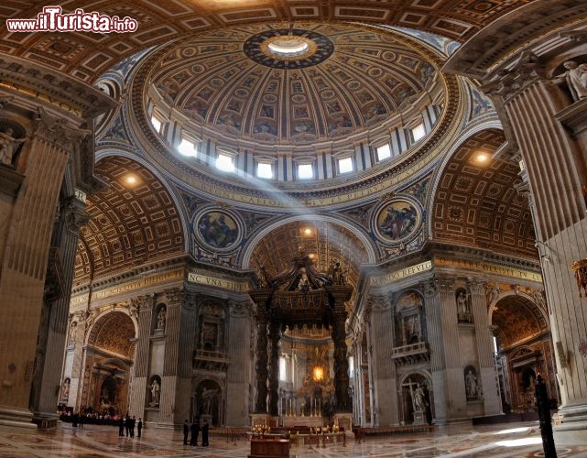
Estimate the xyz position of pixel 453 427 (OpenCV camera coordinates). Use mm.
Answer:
(6688, 8274, 21469)

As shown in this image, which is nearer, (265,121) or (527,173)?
(527,173)

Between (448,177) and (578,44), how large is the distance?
47.9 feet

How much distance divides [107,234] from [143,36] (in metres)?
16.8

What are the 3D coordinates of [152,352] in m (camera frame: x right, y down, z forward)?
(-7.12, 6.22, 25.97)

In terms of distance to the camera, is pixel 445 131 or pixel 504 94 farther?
pixel 445 131

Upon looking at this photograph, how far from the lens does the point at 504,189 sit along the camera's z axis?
81.5ft

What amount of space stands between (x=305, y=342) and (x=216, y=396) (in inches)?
830

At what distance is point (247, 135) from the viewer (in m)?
32.1

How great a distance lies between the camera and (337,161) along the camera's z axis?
104 feet

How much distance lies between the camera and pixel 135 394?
82.6ft

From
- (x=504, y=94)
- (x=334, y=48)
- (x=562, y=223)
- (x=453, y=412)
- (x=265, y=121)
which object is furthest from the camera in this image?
(x=265, y=121)

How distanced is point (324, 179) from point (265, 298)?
1236 cm

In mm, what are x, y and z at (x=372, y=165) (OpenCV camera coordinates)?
(4600, -3717, 30047)

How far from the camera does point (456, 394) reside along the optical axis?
73.7ft

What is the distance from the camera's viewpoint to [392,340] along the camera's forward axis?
85.3 feet

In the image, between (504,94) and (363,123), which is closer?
(504,94)

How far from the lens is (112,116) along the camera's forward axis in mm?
22422

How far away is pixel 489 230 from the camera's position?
26.2 m

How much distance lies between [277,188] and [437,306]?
1187 cm

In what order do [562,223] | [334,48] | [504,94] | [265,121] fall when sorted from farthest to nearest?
[265,121] > [334,48] > [504,94] > [562,223]

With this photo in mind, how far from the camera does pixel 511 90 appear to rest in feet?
38.4

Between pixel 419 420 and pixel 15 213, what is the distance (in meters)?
19.3
